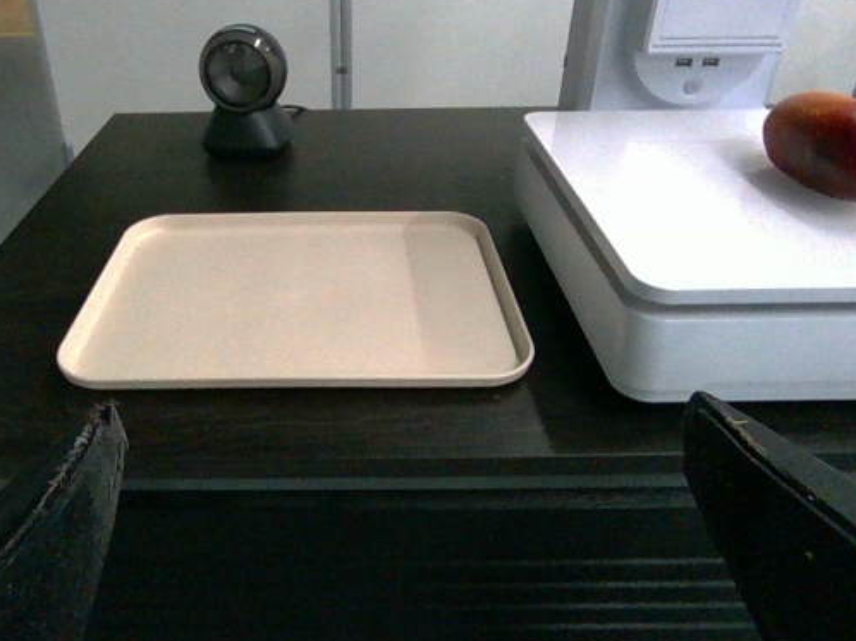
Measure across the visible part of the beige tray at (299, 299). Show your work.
True span ~ 30.2 cm
Opposite edges: (86, 302), (512, 298)
Apparent span = sqrt((512 - 86)**2 + (302 - 298)**2) = 426 px
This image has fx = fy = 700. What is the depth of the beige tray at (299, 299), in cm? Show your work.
Depth = focal length * true span / apparent span = 700 * 30.2 / 426 = 49.6 cm
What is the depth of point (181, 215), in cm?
60.7
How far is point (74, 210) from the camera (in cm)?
64.7
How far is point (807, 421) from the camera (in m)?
0.39
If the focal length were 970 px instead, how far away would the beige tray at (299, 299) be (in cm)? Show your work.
Depth = focal length * true span / apparent span = 970 * 30.2 / 426 = 68.8 cm
